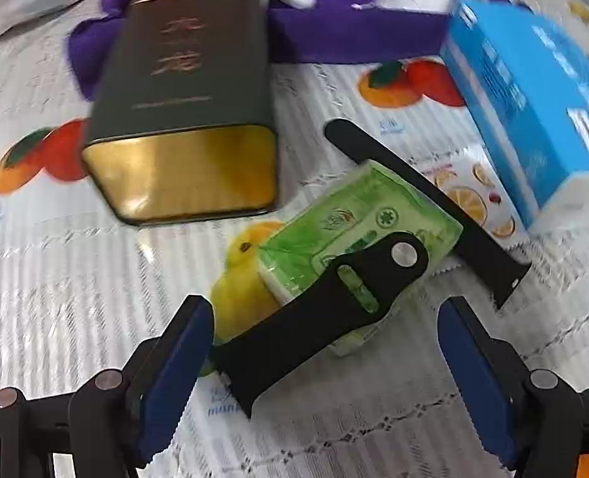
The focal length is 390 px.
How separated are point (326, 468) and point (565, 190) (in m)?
0.156

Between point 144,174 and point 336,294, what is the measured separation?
89mm

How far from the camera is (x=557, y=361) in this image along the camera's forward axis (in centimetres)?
14.6

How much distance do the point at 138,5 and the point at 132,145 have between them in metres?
0.106

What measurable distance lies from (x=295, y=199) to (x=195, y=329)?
102 mm

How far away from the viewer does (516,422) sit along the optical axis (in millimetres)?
63

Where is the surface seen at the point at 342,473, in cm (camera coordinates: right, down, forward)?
(1.6, 9.1, 12.8)

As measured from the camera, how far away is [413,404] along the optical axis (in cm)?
14.1

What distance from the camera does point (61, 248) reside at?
0.172m

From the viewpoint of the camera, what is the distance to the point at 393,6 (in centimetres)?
27.0

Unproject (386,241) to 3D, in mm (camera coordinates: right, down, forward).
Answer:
(36, 1, 148)

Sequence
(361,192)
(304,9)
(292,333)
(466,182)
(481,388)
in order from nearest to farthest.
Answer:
1. (481,388)
2. (292,333)
3. (361,192)
4. (466,182)
5. (304,9)

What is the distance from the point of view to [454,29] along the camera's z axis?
0.220m

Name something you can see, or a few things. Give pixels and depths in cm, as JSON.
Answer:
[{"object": "longer black strap", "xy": [481, 253], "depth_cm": 17.0}, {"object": "blue pack", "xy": [547, 104], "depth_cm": 15.2}, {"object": "short black watch strap", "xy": [313, 319], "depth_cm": 13.6}, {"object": "green tissue packet", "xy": [364, 230], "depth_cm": 15.4}, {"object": "dark green tin", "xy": [182, 111], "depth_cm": 13.2}, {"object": "citrus-print sachet", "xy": [477, 193], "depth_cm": 18.6}]

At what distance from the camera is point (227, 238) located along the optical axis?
0.179m

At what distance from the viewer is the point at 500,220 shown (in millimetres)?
178

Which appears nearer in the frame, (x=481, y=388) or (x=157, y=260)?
(x=481, y=388)

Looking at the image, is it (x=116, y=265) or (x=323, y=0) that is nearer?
(x=116, y=265)
